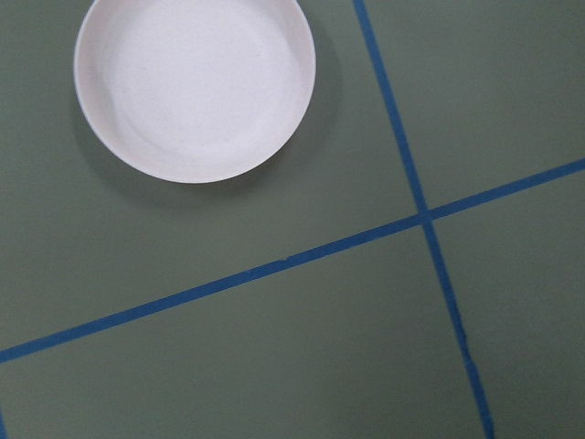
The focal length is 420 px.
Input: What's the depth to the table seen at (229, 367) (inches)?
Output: About 14.8 inches.
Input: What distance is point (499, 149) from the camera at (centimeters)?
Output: About 40.4 centimeters.
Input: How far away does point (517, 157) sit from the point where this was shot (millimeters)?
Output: About 405 millimeters.
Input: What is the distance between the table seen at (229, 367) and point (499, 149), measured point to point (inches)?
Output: About 12.7 inches.
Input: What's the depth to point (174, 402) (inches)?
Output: About 14.6 inches.
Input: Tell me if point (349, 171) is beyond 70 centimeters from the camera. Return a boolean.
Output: False
